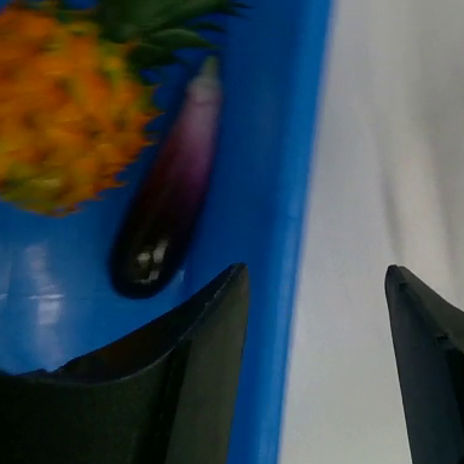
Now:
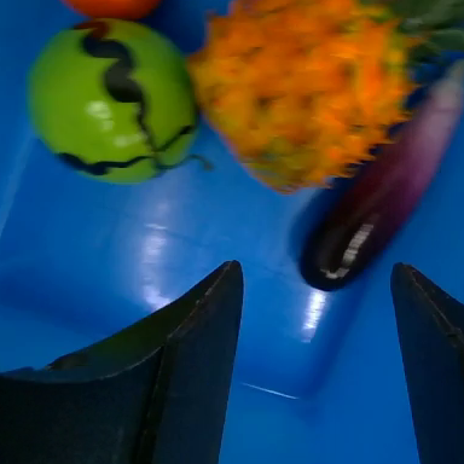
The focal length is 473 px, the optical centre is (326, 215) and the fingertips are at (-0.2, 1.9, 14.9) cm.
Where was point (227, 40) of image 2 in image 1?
out of view
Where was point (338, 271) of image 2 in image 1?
[151, 275]
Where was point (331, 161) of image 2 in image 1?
[88, 173]
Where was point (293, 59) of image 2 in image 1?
[1, 86]
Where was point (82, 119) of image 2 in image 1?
out of view
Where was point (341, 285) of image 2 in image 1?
[160, 289]
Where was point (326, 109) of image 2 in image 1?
[54, 124]
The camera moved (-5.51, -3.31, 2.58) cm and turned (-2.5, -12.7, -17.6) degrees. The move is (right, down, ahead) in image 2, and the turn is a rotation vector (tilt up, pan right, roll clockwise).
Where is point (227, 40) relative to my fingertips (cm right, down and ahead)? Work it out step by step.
Same point in image 1: out of view, so can't triangulate
Depth ≈ 21.1 cm
Right of the camera = (x - centre x) * depth / focal length = (227 - 326) * 21.1 / 473 = -4.4 cm
Down from the camera = (y - centre y) * depth / focal length = (40 - 215) * 21.1 / 473 = -7.8 cm
From the fingertips = (right, down, depth) - fingertips = (-4.4, -7.8, 21.1) - (-0.2, 1.9, 14.9) = (-4.2, -9.7, 6.2) cm
Would the fingertips close on that exact spot? no
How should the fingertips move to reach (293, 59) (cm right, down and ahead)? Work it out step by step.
Same point in image 1: (1, 86)
Lens distortion: small
With the camera's turn undone = (1, 86) rotated by (2.5, 12.7, 17.6) degrees = (182, 9)
Parallax in x = 182 - 293 = -111 px
Pixels from centre = 182 - 326 = -144 px
Depth = (focal length * move right - pixels from centre * move ahead) / parallax = (473 * (-5.51) - (-144) * 2.58) / (-111) = (-2606.23 - (-371.52)) / (-111) = -2234.71 / (-111) = 20.1 cm
Right of the camera = (x - centre x) * depth / focal length = (293 - 326) * 20.1 / 473 = -1.4 cm
Down from the camera = (y - centre y) * depth / focal length = (59 - 215) * 20.1 / 473 = -6.6 cm
From the fingertips = (right, down, depth) - fingertips = (-1.4, -6.6, 20.1) - (-0.2, 1.9, 14.9) = (-1.2, -8.5, 5.2) cm
Would the fingertips close on that exact spot? no
